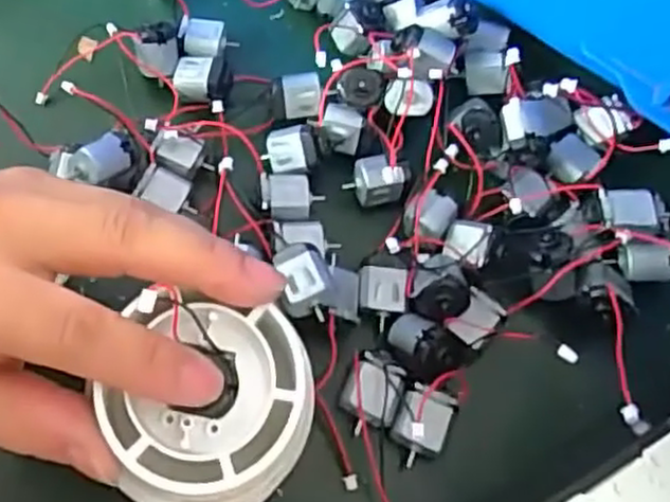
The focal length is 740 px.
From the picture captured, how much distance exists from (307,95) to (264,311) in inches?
5.05

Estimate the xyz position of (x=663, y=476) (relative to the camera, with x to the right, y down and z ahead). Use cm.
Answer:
(8.0, 5.4, 21.0)

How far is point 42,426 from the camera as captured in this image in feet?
0.63

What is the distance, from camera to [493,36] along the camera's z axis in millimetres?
325

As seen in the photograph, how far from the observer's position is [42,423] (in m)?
0.19

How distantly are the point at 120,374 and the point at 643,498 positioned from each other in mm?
134

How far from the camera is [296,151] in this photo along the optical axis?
29.7 centimetres

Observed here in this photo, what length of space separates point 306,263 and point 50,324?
109 millimetres

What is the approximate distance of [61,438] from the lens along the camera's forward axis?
191mm

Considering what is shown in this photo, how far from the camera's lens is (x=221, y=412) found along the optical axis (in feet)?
0.68

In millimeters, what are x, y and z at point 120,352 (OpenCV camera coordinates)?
(-54, 24, 185)

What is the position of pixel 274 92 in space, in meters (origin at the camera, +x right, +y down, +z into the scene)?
(-0.026, -0.067, 0.305)

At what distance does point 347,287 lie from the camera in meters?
0.28

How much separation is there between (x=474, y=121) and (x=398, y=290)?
0.239 feet

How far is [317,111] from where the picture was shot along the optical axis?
1.012 ft

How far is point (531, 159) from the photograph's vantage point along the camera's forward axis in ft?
0.97
